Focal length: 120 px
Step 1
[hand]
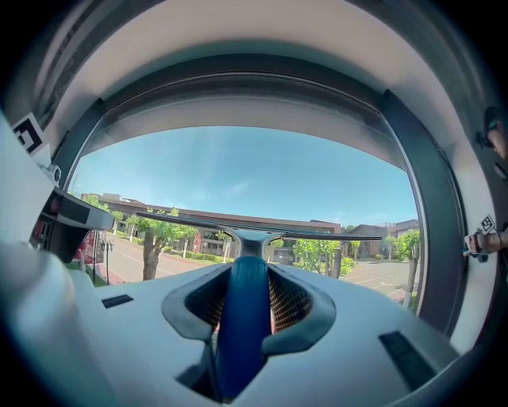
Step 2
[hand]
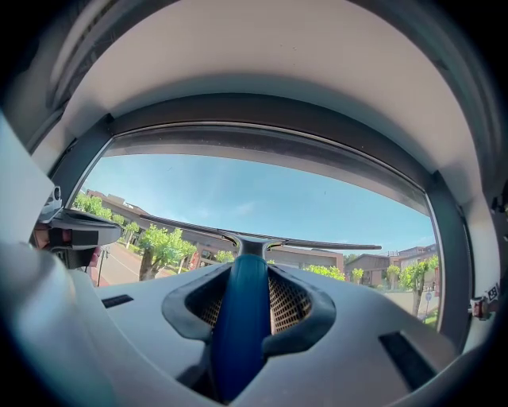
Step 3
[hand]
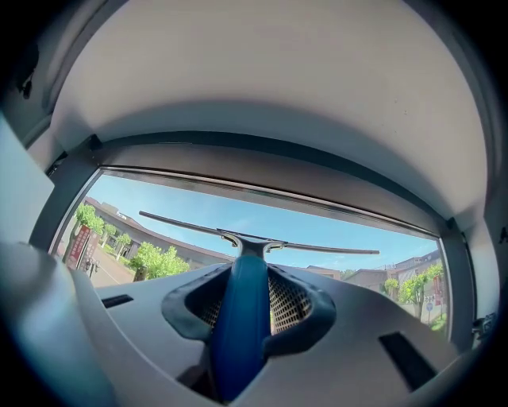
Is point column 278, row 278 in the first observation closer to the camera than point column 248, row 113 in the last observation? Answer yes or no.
Yes
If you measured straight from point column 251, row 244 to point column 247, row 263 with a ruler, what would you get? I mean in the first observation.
0.8 inches
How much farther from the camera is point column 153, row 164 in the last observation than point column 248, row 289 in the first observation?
6.2 inches
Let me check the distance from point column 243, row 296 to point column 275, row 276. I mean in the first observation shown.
1.2 inches
